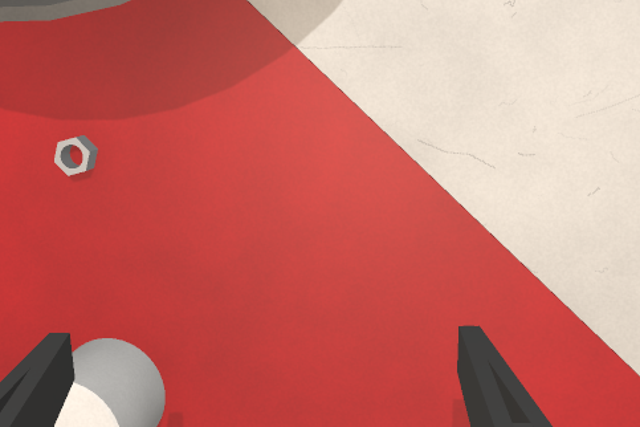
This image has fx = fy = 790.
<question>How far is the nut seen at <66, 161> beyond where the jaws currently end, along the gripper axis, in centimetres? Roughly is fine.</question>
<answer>Close to 9 cm.</answer>
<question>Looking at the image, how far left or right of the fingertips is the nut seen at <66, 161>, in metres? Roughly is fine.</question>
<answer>0.06 m to the left or so.</answer>
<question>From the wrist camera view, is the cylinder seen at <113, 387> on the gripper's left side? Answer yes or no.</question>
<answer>yes</answer>
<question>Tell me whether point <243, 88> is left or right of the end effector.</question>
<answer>Left, judging by the image.</answer>
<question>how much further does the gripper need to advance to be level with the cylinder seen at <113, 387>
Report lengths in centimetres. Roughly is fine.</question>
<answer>Something like 6 cm.</answer>
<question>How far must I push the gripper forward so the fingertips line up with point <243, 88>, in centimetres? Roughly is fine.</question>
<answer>Close to 9 cm.</answer>
